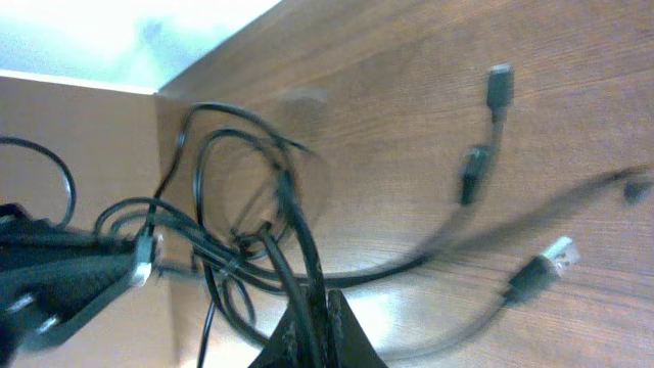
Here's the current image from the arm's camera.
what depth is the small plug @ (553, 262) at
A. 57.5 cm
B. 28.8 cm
B.
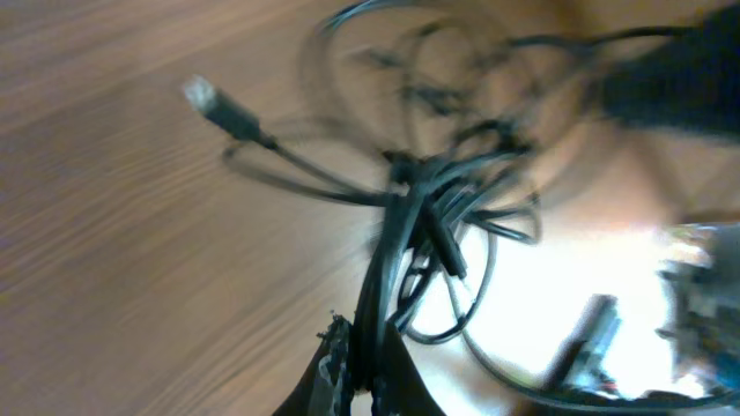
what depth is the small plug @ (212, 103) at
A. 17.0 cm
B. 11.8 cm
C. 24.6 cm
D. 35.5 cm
D.
